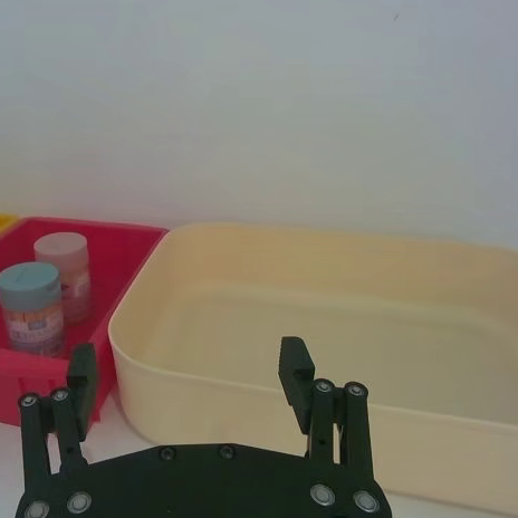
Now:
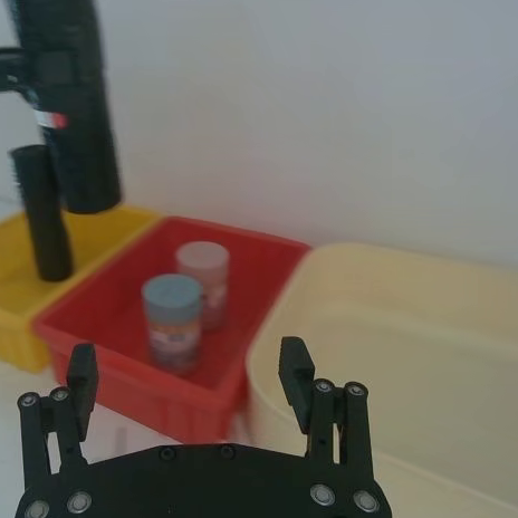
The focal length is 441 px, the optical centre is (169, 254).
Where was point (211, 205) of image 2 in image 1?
[70, 202]
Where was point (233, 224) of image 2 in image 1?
[95, 219]
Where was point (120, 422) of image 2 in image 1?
out of view
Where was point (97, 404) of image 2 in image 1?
out of view
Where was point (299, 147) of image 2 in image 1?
[149, 136]
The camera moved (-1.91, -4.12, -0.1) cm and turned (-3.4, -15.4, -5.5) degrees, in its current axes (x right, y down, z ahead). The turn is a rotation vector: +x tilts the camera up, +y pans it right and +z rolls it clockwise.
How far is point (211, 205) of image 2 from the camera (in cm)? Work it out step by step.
Same point in image 1: (70, 202)
Lens distortion: small
With the camera's turn undone = (70, 202) rotated by (3.4, 15.4, 5.5) degrees = (196, 173)
Disparity in y = 173 - 205 = -32 px
Pixels from centre = 173 - 254 = -81 px
Depth = (focal length * move down - pixels from centre * move ahead) / disparity = (441 * (-4.12) - (-81) * (-0.1)) / (-32) = (-1816.92 - 8.1) / (-32) = -1825.02 / (-32) = 57.0 cm
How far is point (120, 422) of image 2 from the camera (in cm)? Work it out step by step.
Same point in image 1: out of view, so can't triangulate
Depth ~ 35.1 cm
